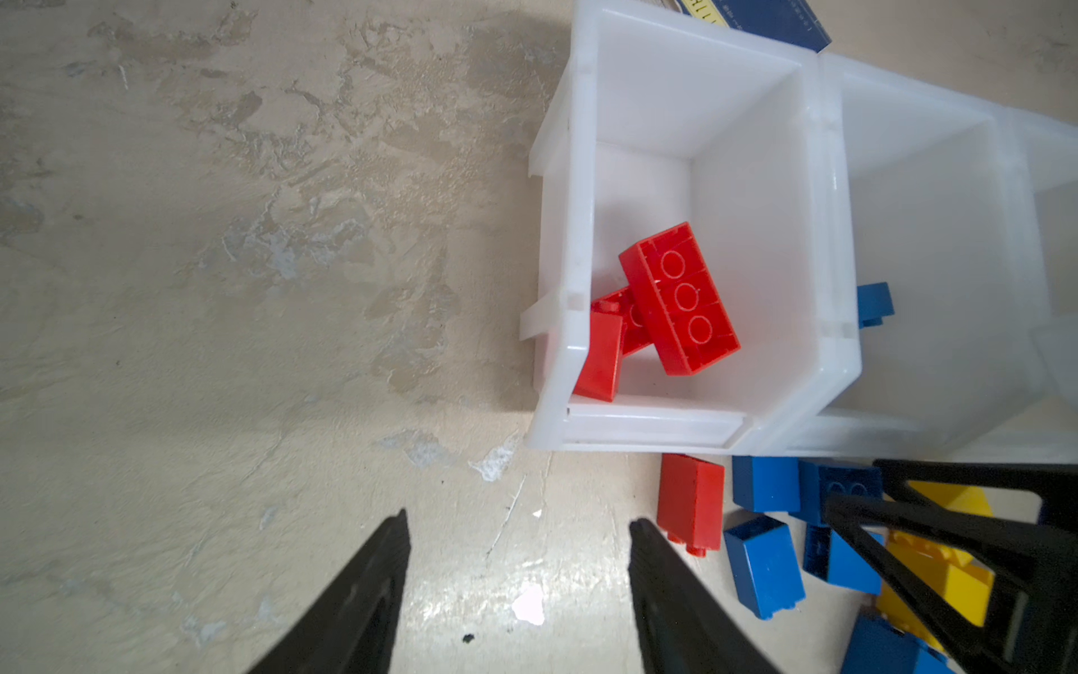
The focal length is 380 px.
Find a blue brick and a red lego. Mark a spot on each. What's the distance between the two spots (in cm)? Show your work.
Blue brick: pixel (765, 569), depth ≈ 20.9 cm
Red lego: pixel (671, 284), depth ≈ 18.7 cm
Offset in the image plane ≈ 15.8 cm
Depth offset = 20.9 − 18.7 = 2.2 cm
Distance = √(offset in the image plane² + depth offset²) = √(15.8² + 2.2²) = 16.0 cm
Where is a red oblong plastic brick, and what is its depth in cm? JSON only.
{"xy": [601, 373], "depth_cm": 18.0}
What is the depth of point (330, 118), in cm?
20.5
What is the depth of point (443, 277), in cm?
20.6
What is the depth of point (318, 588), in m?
0.17
